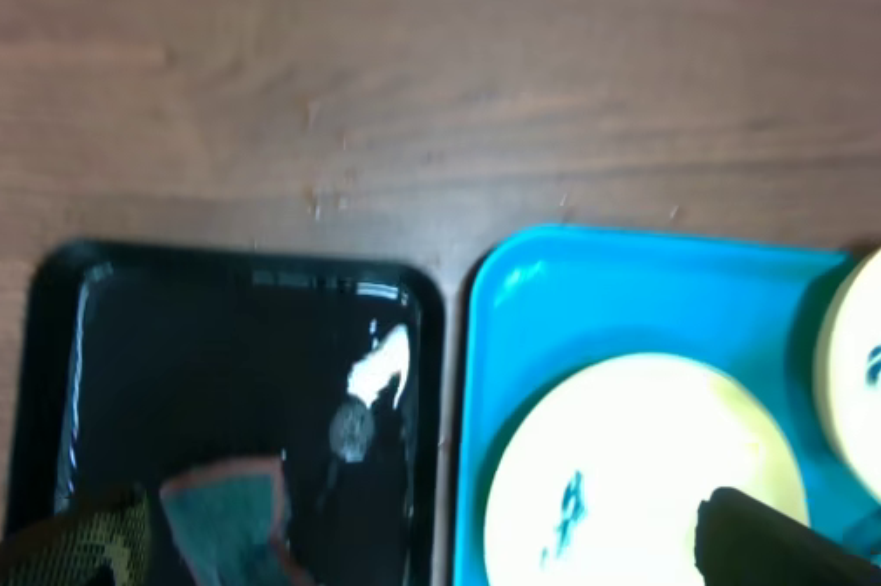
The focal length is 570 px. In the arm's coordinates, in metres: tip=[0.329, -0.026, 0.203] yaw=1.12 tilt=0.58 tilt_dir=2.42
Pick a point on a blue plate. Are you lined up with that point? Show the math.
Blue plate: at (588, 295)
Going straight down, the gripper lands at: (356, 412)
Offset right in the image ≈ 0.132 m
Offset up in the image ≈ 0.066 m
Image right, in the arm's axes = (cos(yaw), sin(yaw)) = (cos(1.12), sin(1.12)) = (0.436, 0.900)
Image up, in the arm's axes = (-sin(yaw), cos(yaw)) = (-0.900, 0.436)
Move = offset right × image right + offset up × image up = 0.132 × (0.436, 0.900) + 0.066 × (-0.900, 0.436) = (-0.002, 0.148) m
New position = tip + move = (0.329, -0.026) + (-0.002, 0.148) = (0.327, 0.122) m
Distance to move = √((-0.002)² + 0.148²) = 0.148 m
Lined up (within 0.02 m)? 0.148 ≥ 0.02, so no
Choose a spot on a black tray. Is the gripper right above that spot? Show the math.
Black tray: at (131, 403)
Going straight down, the gripper lands at: (356, 412)
Offset right in the image ≈ -0.112 m
Offset up in the image ≈ 0.005 m
Image right, in the arm's axes = (cos(yaw), sin(yaw)) = (cos(1.12), sin(1.12)) = (0.436, 0.900)
Image up, in the arm's axes = (-sin(yaw), cos(yaw)) = (-0.900, 0.436)
Move = offset right × image right + offset up × image up = -0.112 × (0.436, 0.900) + 0.005 × (-0.900, 0.436) = (-0.053, -0.099) m
New position = tip + move = (0.329, -0.026) + (-0.053, -0.099) = (0.276, -0.125) m
Distance to move = √((-0.053)² + (-0.099)²) = 0.112 m
Lined up (within 0.02 m)? 0.112 ≥ 0.02, so no
